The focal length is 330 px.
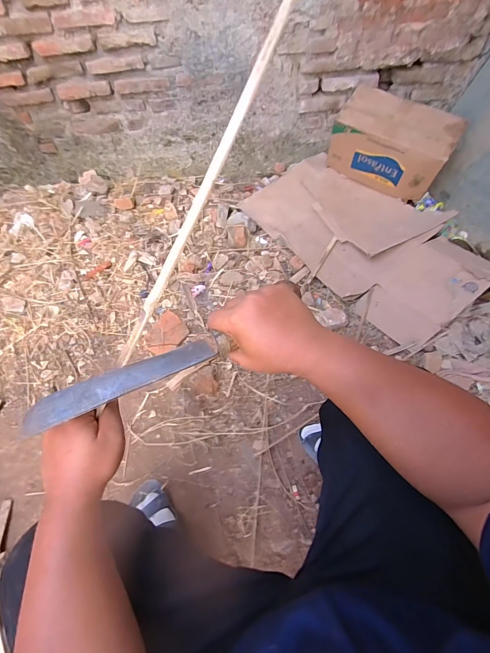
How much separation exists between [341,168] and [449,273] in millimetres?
591

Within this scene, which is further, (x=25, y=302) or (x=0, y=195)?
(x=0, y=195)

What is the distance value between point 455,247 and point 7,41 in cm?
173.8

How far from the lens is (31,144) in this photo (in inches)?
55.29

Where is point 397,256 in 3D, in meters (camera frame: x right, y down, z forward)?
(0.520, -0.238, 1.106)

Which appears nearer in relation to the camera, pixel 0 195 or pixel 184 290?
pixel 184 290

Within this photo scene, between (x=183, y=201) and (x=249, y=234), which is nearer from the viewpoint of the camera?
(x=249, y=234)

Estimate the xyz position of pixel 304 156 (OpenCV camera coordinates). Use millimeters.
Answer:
(271, -771, 1470)

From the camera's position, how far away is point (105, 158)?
1.455 meters

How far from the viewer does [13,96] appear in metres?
1.288

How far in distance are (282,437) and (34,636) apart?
0.668 m

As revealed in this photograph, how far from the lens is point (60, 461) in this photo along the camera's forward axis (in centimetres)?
33.5

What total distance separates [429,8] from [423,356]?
1.175 metres

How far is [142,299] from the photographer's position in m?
1.132

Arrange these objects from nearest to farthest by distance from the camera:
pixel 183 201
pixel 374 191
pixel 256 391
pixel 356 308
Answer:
1. pixel 256 391
2. pixel 356 308
3. pixel 374 191
4. pixel 183 201

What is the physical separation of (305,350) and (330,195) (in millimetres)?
1189

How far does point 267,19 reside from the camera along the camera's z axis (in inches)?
43.33

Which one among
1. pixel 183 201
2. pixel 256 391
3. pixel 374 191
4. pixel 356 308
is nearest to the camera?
pixel 256 391

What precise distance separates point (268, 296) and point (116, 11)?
1.357m

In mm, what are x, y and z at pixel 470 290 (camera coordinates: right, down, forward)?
(705, -112, 1017)

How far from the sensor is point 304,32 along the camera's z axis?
1141 mm

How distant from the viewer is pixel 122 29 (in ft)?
3.730

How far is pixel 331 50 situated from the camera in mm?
1193
